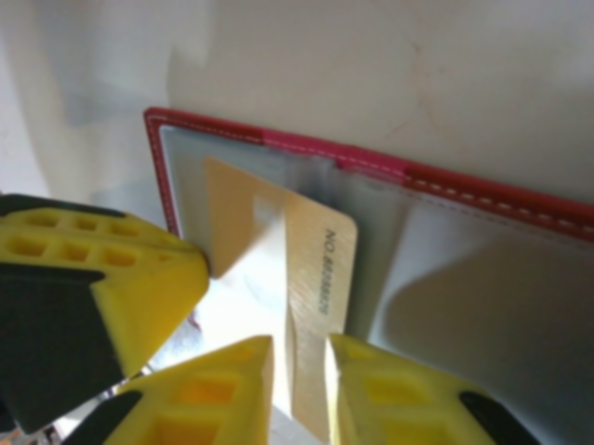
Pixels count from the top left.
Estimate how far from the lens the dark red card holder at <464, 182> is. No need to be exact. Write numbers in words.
Seven centimetres.
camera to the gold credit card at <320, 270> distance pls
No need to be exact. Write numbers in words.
Nine centimetres.
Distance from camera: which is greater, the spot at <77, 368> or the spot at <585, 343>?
The spot at <77, 368>.
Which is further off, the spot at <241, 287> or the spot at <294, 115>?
The spot at <241, 287>.
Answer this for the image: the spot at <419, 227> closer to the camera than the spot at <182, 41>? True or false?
True.
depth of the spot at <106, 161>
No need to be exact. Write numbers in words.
Nineteen centimetres.
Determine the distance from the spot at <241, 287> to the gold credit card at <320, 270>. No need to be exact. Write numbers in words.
Four centimetres.
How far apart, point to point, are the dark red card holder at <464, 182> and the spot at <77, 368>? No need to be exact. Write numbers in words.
Eleven centimetres.
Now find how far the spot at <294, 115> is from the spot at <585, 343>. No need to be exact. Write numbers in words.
Eight centimetres.
